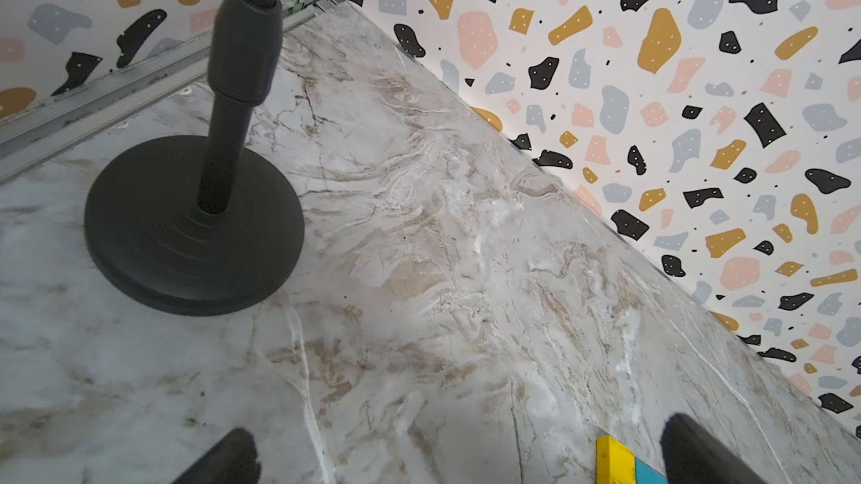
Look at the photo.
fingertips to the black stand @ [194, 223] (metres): 0.198
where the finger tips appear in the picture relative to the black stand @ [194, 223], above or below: below
